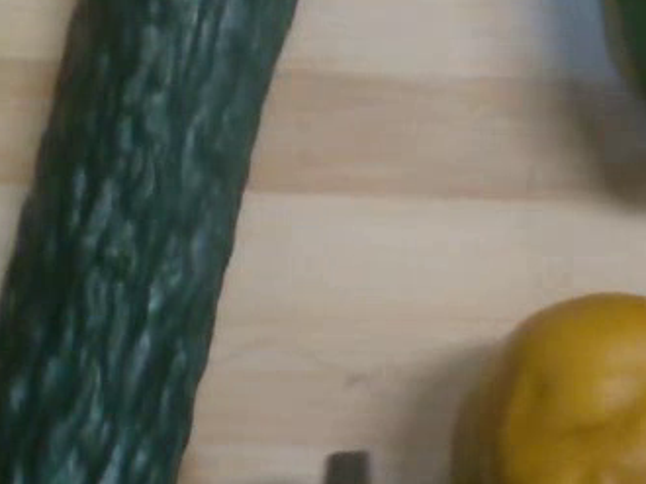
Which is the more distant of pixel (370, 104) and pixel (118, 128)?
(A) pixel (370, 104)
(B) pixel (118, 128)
(A)
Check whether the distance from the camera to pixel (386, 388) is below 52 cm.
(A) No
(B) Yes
(B)
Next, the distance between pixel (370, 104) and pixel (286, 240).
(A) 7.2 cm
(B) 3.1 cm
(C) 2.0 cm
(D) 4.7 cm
(B)
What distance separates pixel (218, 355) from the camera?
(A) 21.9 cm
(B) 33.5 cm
(A)
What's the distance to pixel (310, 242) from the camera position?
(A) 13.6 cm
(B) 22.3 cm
(B)
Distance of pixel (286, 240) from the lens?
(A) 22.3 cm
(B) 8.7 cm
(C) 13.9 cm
(A)
